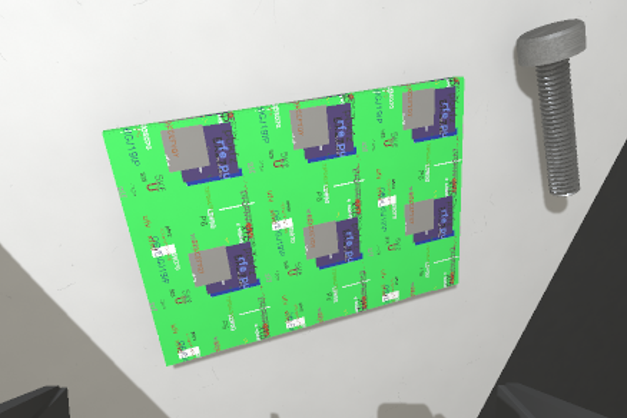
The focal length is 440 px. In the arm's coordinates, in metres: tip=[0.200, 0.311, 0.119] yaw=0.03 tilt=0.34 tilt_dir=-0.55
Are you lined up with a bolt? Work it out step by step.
Bolt: at (556, 96)
Where the gripper would land: (199, 203)
Gap right in the picture ≈ 0.234 m
Gap up in the picture ≈ 0.059 m
Picture right, in the arm's axes = (cos(yaw), sin(yaw)) = (cos(0.03), sin(0.03)) = (1.000, 0.030)
Picture up, in the arm's axes = (-sin(yaw), cos(yaw)) = (-0.030, 1.000)
Move = gap right × picture right + gap up × picture up = 0.234 × (1.000, 0.030) + 0.059 × (-0.030, 1.000) = (0.232, 0.066) m
New position = tip + move = (0.200, 0.311) + (0.232, 0.066) = (0.432, 0.377) m
Length of the move = √(0.232² + 0.066²) = 0.241 m
Lined up (within 0.02 m)? 0.241 ≥ 0.02, so no
